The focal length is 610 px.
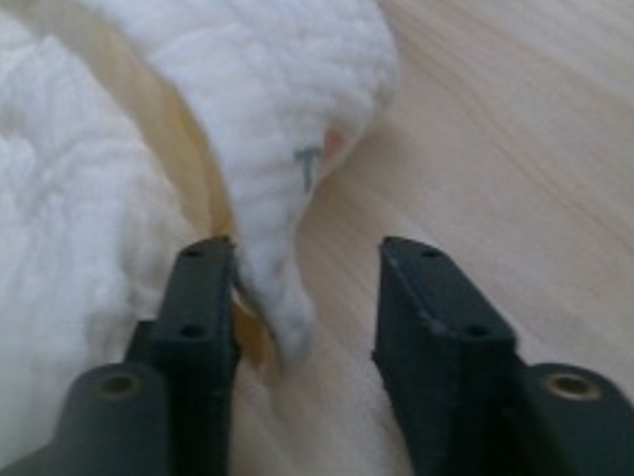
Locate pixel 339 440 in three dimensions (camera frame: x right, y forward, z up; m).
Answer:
(0.004, 0.117, -0.039)

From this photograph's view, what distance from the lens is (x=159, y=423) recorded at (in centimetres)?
6.0

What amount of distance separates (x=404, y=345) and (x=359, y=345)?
42 millimetres

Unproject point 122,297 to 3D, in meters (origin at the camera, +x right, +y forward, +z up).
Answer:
(-0.031, 0.095, -0.009)

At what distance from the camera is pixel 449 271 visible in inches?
3.51

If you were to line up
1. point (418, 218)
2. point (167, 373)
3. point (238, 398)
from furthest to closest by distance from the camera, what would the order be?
point (418, 218), point (238, 398), point (167, 373)

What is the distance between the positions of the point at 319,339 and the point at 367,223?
0.105ft

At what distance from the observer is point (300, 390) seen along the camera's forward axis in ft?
0.407

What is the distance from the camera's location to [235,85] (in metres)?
0.099

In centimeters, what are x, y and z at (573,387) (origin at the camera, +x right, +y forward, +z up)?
(2.8, 7.2, -1.7)

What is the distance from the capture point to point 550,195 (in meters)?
0.142

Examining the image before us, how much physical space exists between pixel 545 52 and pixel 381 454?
4.46 inches

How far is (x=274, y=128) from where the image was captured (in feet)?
0.337

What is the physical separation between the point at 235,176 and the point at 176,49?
0.89 inches

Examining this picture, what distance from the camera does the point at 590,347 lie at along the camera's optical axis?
12.2 cm

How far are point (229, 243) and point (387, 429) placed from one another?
0.049m

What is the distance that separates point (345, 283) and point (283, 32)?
55 millimetres

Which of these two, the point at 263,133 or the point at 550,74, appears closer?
the point at 263,133

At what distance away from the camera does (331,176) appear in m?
0.155

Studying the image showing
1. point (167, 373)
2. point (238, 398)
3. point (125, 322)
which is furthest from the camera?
point (238, 398)

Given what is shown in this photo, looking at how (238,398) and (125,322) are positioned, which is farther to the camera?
(238,398)

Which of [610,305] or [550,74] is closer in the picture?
[610,305]

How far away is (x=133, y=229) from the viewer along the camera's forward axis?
102 mm
